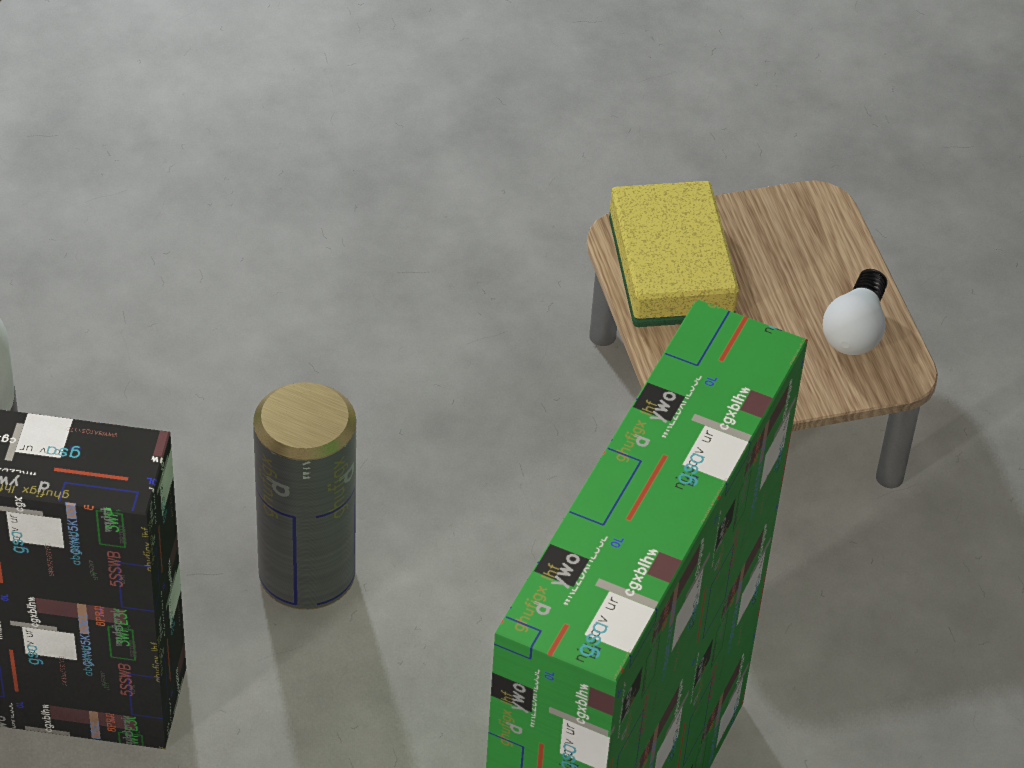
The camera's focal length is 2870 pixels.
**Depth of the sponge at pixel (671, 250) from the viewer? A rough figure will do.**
5ft.

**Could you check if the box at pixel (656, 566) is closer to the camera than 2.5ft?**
No.

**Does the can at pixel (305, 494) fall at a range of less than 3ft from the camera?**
No.

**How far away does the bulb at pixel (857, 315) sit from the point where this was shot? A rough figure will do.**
5ft.

